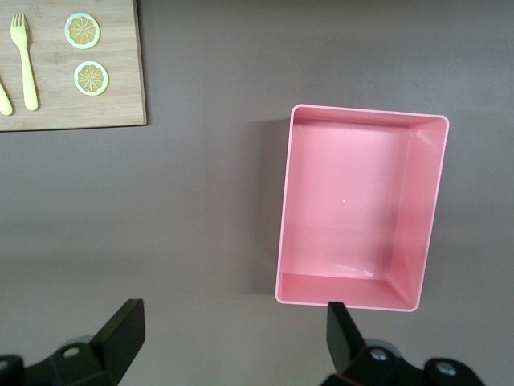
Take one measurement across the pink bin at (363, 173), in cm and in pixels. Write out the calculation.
Actual span ~ 25.1 cm
Opposite edges: (284, 202), (433, 215)
Apparent span = sqrt((433 - 284)**2 + (215 - 202)**2) = 150 px
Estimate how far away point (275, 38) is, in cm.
54.7
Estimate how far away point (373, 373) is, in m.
0.095
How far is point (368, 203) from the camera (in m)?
0.592
